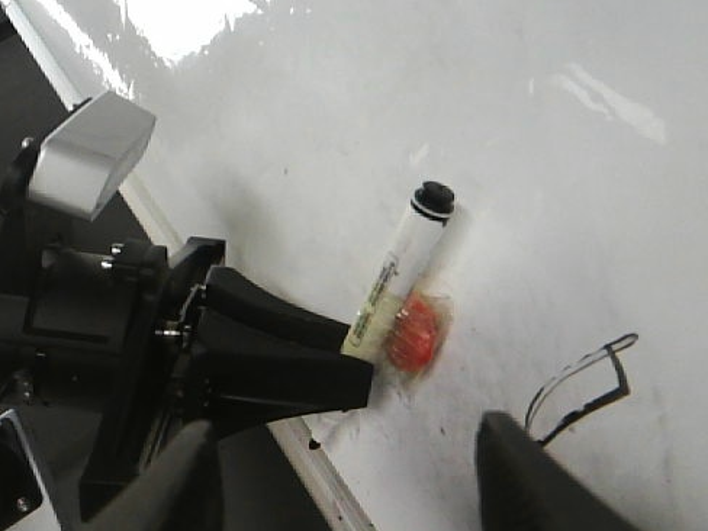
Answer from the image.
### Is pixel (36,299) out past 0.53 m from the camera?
nope

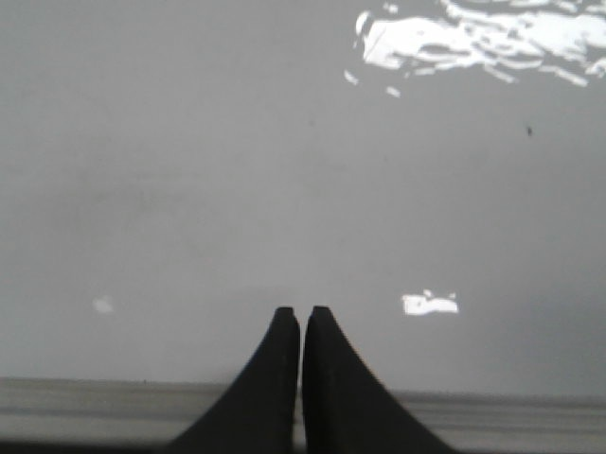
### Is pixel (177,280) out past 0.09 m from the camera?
yep

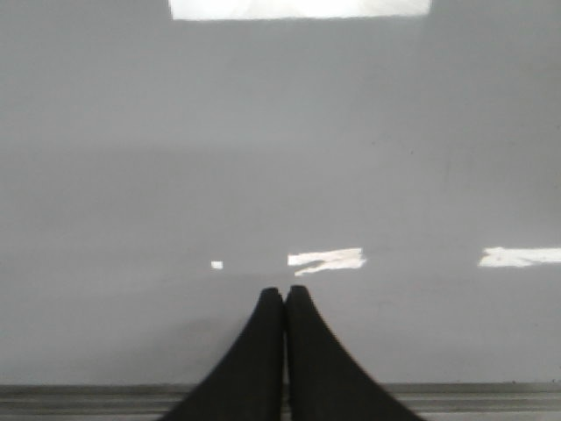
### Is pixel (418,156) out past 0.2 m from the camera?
nope

